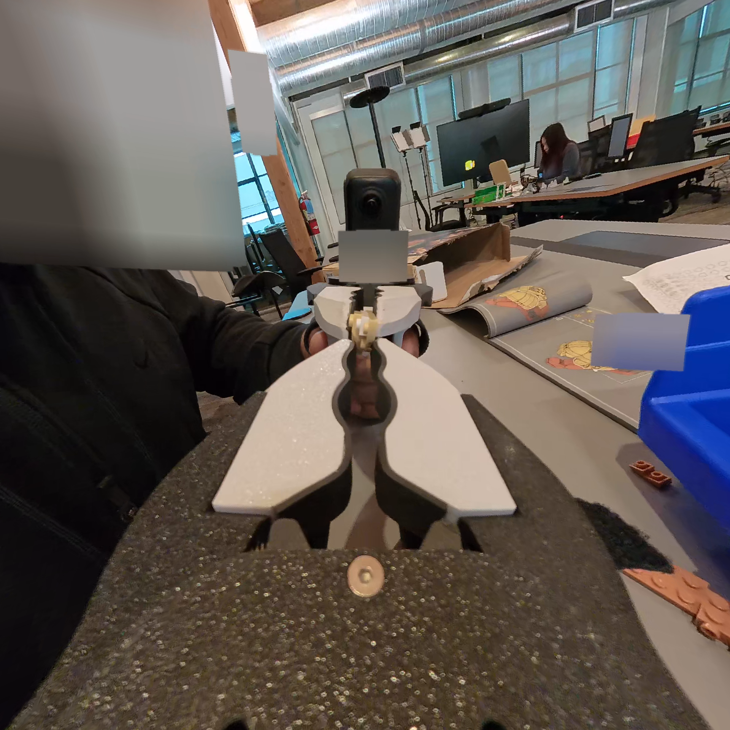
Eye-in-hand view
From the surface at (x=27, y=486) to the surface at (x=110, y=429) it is 5.3 cm.
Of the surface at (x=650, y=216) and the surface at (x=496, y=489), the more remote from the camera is the surface at (x=650, y=216).
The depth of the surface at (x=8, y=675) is 13.4 cm.
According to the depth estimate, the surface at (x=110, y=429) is 20.0 cm from the camera.
